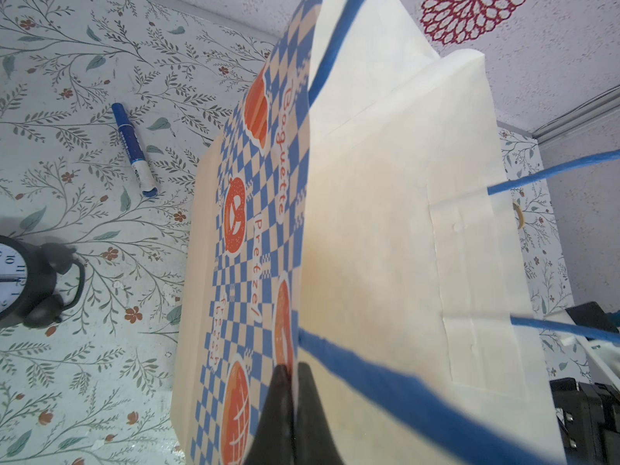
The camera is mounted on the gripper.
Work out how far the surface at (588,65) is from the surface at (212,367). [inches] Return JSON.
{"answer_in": 34.0}

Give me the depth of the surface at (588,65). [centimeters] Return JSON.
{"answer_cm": 57.7}

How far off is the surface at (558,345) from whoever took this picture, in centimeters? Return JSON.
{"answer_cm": 57.3}

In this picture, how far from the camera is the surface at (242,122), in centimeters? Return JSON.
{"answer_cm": 16.5}

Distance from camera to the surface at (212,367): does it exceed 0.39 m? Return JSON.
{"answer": false}

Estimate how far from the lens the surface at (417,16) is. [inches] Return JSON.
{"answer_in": 19.2}

